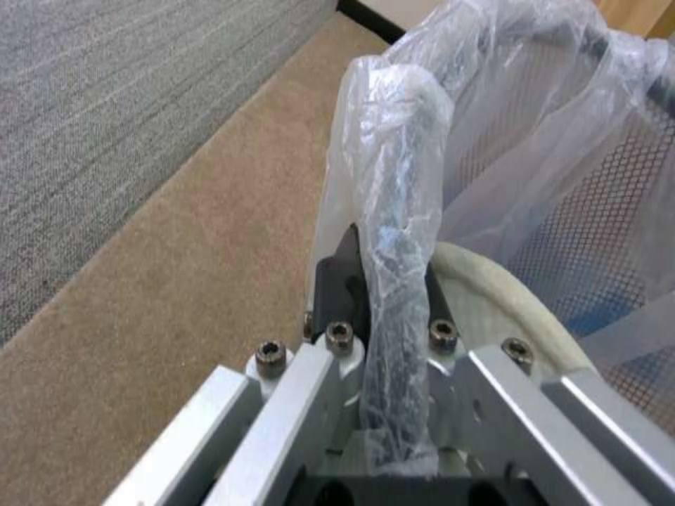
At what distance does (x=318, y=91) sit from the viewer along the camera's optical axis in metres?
0.796

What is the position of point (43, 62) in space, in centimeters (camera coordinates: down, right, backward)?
(-23.7, -47.9, -55.5)

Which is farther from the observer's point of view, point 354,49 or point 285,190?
point 354,49

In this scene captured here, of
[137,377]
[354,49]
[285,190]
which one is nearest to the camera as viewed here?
[137,377]

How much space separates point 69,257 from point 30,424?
0.153m

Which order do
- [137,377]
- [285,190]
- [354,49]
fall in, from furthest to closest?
1. [354,49]
2. [285,190]
3. [137,377]

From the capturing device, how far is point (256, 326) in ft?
1.471

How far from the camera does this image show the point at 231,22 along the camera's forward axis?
2.693ft

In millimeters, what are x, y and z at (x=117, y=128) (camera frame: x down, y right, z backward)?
(-150, -346, -535)

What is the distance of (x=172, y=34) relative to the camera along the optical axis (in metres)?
0.717

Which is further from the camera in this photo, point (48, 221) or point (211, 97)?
point (211, 97)

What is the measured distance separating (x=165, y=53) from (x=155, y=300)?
44.3 centimetres

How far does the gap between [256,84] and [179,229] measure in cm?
34.8

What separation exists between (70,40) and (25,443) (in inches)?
21.26

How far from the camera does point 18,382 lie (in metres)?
0.332

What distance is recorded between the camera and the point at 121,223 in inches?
17.99

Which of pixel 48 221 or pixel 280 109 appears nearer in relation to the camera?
pixel 48 221

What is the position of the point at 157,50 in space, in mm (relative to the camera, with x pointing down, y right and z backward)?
(-303, -353, -669)

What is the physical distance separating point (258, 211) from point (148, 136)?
0.201 metres

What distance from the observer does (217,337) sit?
0.423 metres

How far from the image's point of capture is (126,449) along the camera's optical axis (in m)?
0.335

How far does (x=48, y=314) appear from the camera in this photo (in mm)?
371

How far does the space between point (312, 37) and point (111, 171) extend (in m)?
0.619
